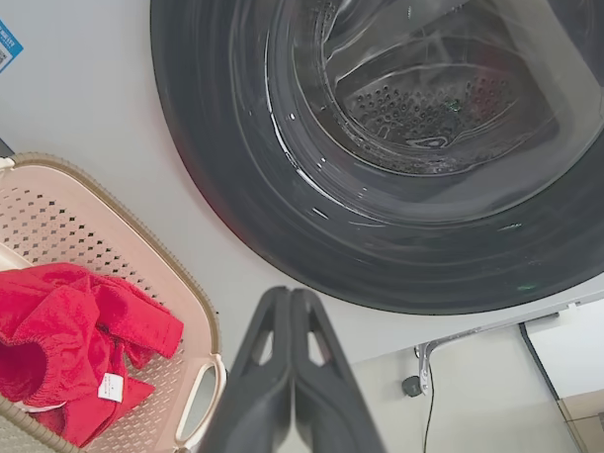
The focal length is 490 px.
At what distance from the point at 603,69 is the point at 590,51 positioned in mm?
17

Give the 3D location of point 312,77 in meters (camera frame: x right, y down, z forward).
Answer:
(0.009, -0.136, 0.447)

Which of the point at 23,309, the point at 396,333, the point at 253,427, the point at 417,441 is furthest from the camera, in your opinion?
the point at 417,441

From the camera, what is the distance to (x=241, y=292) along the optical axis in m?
0.558

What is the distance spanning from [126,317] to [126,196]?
0.128m

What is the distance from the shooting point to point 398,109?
45.5 centimetres

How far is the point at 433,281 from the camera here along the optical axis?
1.502ft

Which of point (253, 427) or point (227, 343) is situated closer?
point (253, 427)

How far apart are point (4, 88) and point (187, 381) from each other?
0.339m

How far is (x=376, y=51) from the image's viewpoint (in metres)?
0.432

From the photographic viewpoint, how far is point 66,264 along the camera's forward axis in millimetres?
472

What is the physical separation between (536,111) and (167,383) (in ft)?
1.397

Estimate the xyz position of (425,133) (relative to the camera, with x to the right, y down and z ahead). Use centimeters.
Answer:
(11.5, -8.7, 46.1)

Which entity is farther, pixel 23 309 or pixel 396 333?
pixel 396 333

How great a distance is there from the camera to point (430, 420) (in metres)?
1.343

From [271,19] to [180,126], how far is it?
11.8cm

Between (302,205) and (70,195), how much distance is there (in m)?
0.213

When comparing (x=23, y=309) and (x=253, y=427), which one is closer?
(x=253, y=427)

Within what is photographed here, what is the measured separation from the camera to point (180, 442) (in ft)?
1.364

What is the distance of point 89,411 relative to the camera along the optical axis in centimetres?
39.7

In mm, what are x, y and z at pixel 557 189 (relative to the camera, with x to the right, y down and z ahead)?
(216, -31, 423)

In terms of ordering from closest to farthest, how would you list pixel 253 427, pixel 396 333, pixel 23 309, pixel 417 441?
pixel 253 427 → pixel 23 309 → pixel 396 333 → pixel 417 441

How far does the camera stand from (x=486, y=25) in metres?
0.402
